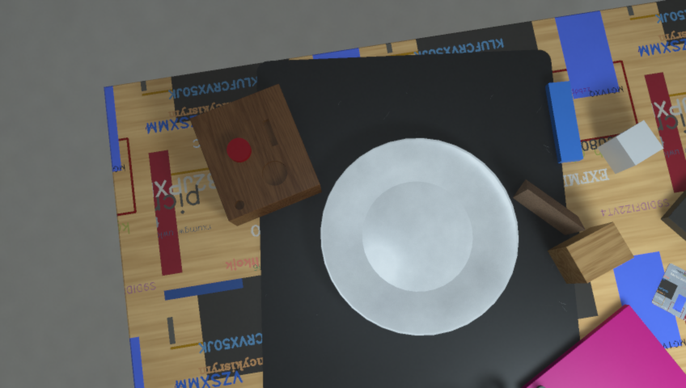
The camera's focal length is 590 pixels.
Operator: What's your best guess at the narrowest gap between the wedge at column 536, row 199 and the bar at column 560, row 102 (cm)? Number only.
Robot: 4.0
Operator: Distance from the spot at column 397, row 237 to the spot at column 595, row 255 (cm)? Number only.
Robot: 22.0
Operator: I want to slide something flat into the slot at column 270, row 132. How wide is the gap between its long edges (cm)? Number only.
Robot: 0.7
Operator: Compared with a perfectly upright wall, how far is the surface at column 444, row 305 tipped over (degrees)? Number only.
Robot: 65
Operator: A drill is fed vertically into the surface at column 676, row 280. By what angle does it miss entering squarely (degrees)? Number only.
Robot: 0
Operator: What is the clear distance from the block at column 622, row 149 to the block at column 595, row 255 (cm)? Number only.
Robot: 7.4
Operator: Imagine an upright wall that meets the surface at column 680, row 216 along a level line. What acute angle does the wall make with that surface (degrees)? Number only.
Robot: 90
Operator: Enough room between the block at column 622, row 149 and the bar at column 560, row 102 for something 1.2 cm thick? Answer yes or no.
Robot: yes
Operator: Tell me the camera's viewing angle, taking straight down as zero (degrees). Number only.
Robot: 9
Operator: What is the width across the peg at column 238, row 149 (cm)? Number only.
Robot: 2.7
